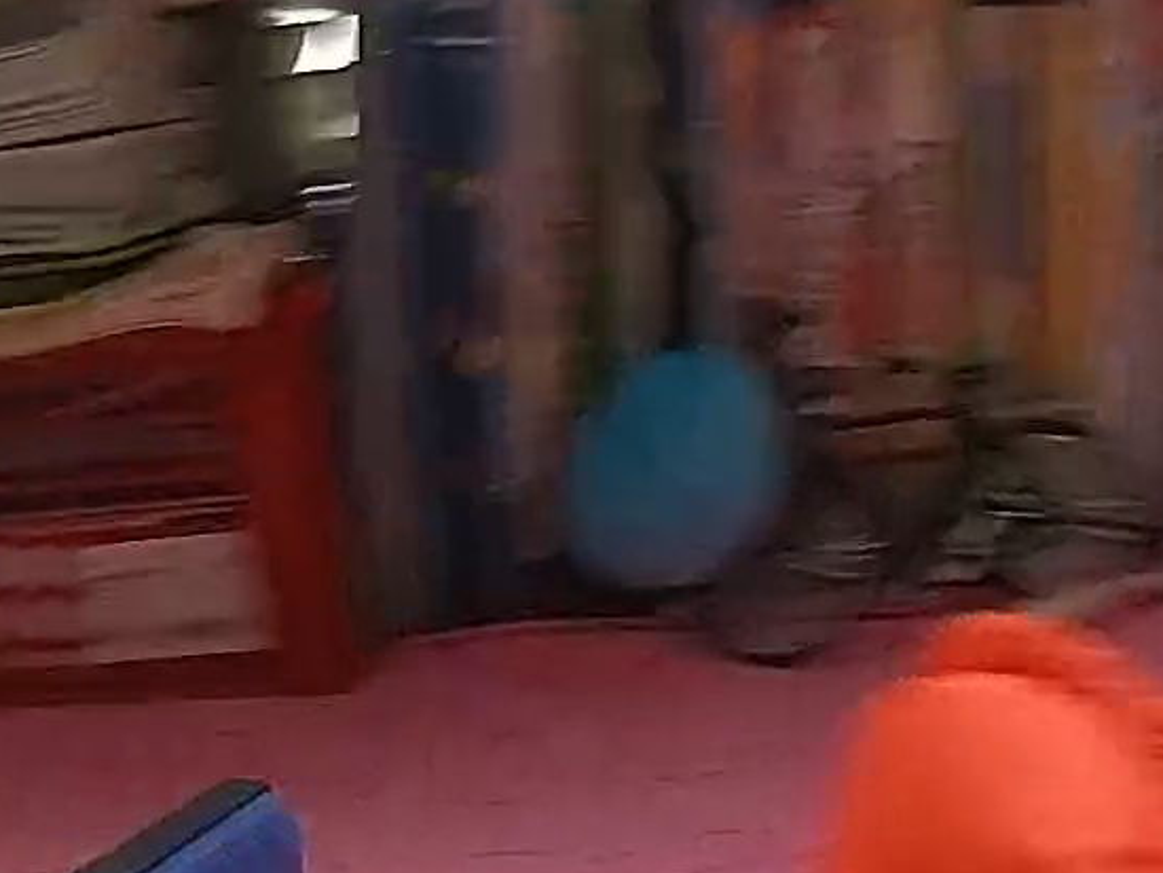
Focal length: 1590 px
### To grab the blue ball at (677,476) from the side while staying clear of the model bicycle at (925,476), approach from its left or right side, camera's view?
left

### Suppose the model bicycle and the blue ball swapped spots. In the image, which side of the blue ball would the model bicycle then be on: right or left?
left

